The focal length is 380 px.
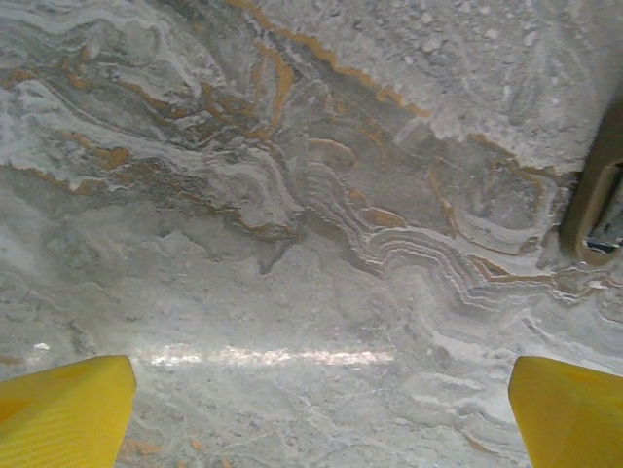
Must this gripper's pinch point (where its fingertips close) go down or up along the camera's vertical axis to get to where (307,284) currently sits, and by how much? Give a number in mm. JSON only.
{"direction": "up", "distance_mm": 19}

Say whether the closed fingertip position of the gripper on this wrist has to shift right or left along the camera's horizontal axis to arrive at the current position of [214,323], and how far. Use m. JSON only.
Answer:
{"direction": "left", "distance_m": 0.033}

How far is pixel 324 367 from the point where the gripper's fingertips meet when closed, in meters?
0.04

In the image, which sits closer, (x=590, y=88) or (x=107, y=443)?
(x=107, y=443)

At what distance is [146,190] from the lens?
0.10 meters

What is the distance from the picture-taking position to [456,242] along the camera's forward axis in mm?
137

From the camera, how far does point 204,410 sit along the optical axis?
0.12 metres

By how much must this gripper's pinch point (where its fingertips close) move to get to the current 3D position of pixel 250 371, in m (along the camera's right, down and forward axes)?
(-0.023, 0.010, 0.032)

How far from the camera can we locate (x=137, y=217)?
0.10m

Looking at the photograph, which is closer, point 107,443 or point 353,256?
point 107,443

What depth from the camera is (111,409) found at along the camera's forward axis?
84mm

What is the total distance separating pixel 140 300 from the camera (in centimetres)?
10.9

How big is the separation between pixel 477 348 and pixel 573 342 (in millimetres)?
54

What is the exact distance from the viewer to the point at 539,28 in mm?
127

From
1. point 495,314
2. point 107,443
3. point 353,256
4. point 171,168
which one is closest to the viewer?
point 107,443

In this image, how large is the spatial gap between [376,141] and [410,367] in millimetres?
85

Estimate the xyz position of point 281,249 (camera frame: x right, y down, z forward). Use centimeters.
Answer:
(-1.1, 0.4, 11.8)

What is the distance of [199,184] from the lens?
107 mm

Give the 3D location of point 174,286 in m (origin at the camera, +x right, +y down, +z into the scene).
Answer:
(-0.041, 0.015, 0.111)

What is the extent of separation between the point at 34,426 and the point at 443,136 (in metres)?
0.13

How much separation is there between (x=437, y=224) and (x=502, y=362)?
7.2cm

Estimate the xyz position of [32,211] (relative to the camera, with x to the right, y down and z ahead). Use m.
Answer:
(-0.072, -0.006, 0.096)

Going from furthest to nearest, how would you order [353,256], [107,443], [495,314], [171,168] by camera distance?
[495,314] → [353,256] → [171,168] → [107,443]

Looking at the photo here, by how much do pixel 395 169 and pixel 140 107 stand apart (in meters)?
0.08

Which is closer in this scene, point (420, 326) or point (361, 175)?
point (361, 175)

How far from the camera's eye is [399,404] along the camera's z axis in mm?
147

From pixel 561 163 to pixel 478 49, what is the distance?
56 millimetres
